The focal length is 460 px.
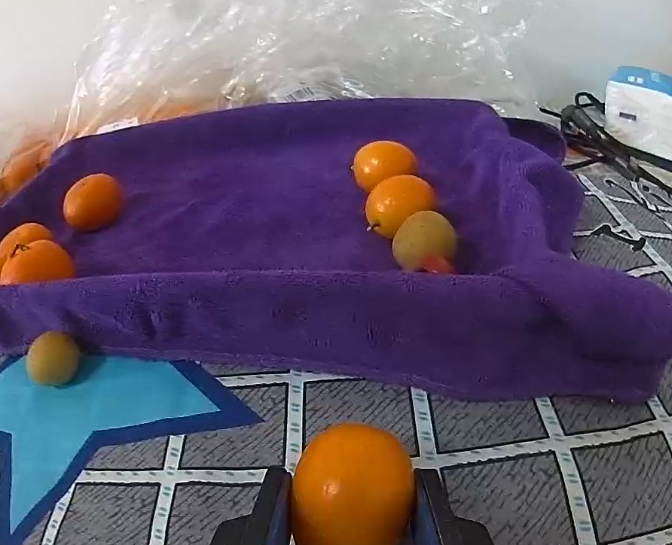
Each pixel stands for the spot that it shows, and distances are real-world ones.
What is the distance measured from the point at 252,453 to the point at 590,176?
0.262 m

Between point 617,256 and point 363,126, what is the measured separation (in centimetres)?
18.6

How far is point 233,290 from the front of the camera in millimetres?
156

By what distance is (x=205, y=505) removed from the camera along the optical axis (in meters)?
0.125

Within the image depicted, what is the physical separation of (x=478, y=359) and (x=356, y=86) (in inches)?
10.41

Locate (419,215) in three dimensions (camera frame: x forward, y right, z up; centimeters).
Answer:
(19.3, 3.5, 2.4)

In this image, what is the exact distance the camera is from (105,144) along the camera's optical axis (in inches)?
13.46

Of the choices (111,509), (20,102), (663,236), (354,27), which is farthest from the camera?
(20,102)

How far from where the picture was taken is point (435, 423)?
0.464ft

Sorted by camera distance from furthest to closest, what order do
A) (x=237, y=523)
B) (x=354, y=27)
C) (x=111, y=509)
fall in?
(x=354, y=27) > (x=111, y=509) > (x=237, y=523)

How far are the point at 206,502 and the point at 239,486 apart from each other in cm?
1.2

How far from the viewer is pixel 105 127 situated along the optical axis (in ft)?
1.253

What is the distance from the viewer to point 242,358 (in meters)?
0.169

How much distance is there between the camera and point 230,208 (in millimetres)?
265

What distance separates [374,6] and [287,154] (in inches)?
6.33

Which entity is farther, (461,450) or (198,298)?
(198,298)

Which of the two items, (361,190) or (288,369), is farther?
(361,190)

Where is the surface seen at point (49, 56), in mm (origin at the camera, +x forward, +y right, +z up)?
(418, -322, 266)

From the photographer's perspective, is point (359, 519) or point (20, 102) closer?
point (359, 519)

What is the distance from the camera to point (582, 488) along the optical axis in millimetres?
113

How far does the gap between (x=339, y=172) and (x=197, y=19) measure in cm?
24.2

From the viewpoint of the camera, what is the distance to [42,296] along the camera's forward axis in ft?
0.566

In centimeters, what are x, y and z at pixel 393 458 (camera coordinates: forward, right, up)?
(10.3, 1.4, -4.4)
